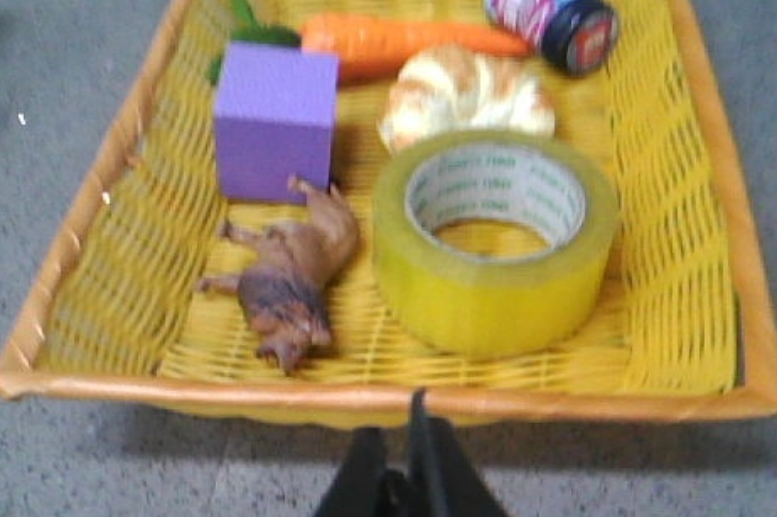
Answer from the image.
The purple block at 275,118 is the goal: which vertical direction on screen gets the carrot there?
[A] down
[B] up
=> A
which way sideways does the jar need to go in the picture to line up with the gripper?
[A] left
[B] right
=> A
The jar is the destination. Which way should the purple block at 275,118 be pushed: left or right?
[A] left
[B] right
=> B
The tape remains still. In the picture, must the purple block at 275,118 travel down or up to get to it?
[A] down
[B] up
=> A
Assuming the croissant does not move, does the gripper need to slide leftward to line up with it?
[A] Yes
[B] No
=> B
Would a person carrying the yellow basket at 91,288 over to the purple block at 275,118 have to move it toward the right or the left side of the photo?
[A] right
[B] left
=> A
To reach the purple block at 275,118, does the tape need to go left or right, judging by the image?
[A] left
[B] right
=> A
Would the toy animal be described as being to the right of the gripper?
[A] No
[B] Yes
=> A
